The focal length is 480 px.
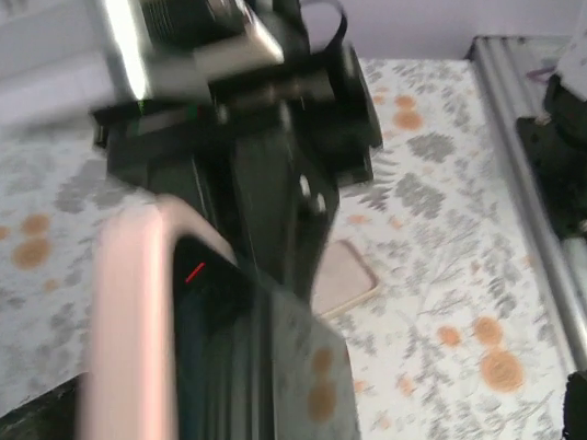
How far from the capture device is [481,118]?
2.110ft

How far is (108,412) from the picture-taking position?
70mm

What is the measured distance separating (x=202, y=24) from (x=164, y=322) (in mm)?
74

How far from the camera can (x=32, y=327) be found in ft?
1.563

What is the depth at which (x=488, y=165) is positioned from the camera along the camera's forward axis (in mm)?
587

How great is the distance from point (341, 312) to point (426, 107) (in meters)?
0.347

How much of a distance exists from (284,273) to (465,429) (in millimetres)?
329

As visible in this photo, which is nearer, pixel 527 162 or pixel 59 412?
pixel 59 412

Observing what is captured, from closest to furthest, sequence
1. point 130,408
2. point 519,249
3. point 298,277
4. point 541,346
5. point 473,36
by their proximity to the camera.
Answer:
point 130,408, point 298,277, point 541,346, point 519,249, point 473,36

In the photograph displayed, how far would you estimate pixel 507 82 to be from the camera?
2.247 ft

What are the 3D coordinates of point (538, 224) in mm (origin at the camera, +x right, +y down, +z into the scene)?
(281, 6, 521)

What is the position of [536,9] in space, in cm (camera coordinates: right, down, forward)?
(38.7, -33.6, 72.6)

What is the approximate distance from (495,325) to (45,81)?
44.6cm

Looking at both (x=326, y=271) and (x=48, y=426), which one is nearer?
(x=48, y=426)

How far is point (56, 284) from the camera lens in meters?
0.506

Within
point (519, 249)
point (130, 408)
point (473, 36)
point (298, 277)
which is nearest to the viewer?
point (130, 408)

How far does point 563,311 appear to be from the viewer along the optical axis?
45.6cm

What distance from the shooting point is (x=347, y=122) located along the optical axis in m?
0.175

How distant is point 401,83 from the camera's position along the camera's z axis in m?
0.697

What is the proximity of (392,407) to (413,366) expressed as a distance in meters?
0.044

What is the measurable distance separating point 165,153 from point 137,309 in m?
0.100

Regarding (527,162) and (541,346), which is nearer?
(541,346)

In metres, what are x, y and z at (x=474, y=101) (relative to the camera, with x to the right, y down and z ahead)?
(0.262, -0.171, 0.667)
